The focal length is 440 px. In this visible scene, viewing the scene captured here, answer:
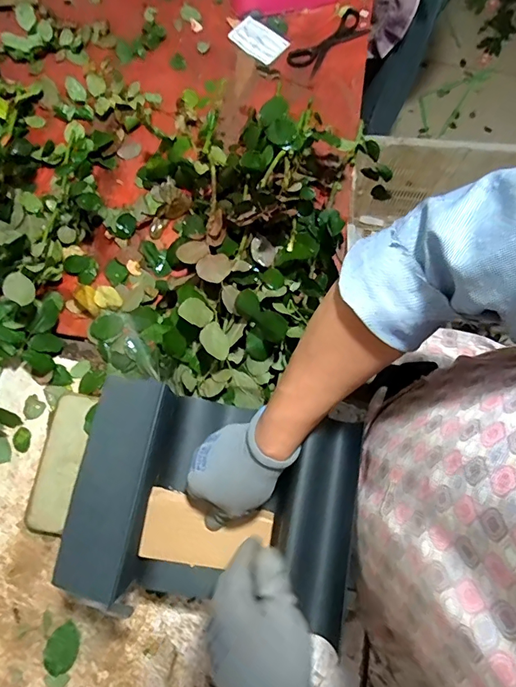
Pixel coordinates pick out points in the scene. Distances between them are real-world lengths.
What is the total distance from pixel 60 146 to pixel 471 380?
2.310 feet

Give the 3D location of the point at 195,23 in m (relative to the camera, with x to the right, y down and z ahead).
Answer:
(-0.115, -0.590, 0.807)

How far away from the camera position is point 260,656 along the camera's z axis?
12.55 inches

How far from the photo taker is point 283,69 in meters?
0.801

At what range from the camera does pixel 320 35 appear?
814 millimetres

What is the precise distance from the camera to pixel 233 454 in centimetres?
42.8

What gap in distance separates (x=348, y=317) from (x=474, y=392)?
0.104m

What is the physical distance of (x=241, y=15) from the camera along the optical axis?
0.815 meters

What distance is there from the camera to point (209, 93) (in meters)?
0.637

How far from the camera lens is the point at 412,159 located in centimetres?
138.5

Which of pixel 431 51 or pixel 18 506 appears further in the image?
pixel 431 51

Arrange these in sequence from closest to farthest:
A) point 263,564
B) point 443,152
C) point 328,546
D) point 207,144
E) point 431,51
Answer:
point 263,564 → point 328,546 → point 207,144 → point 443,152 → point 431,51

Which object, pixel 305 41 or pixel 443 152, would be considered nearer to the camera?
pixel 305 41

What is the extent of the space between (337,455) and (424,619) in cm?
20.4

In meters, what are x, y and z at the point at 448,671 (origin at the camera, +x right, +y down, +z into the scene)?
(0.114, 0.195, 0.261)

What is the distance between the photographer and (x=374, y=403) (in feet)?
1.742

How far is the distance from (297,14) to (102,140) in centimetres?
44.2

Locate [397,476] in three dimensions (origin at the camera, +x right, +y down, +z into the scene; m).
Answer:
(0.110, 0.105, 0.347)

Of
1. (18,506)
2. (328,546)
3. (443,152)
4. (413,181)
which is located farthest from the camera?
(413,181)

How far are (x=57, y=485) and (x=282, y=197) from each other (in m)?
0.473

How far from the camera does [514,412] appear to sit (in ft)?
0.807

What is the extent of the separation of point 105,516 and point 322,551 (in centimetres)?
22.4

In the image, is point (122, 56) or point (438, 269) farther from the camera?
point (122, 56)
